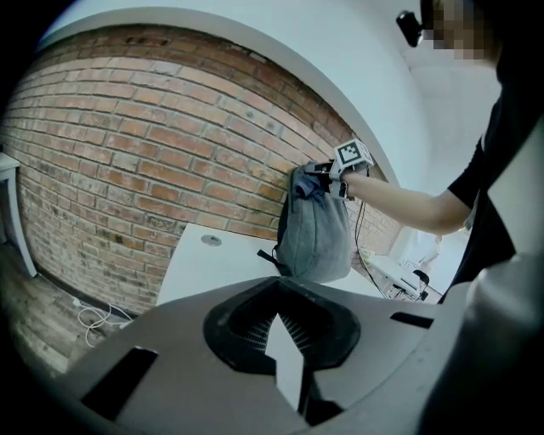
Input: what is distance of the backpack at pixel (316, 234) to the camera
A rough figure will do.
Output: 0.32 meters
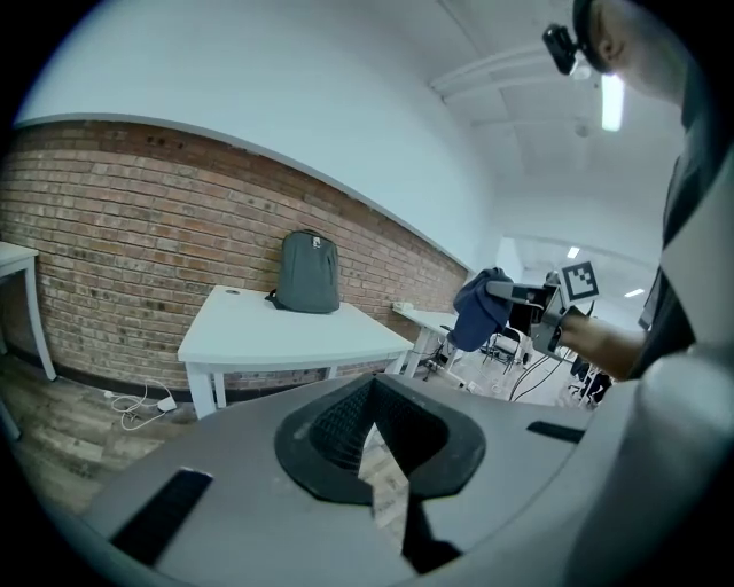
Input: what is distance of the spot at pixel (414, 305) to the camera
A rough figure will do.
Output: 1.67 meters
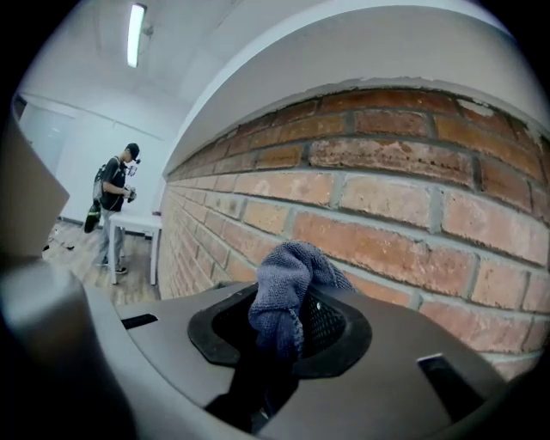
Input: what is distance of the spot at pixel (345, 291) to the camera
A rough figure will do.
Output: 0.07 meters
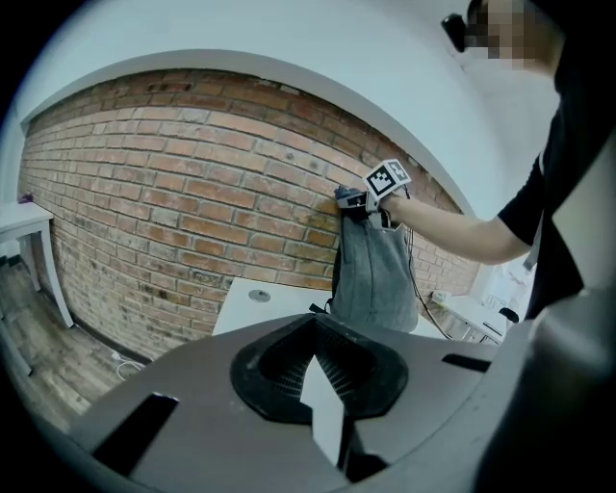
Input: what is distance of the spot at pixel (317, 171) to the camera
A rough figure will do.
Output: 0.46 meters
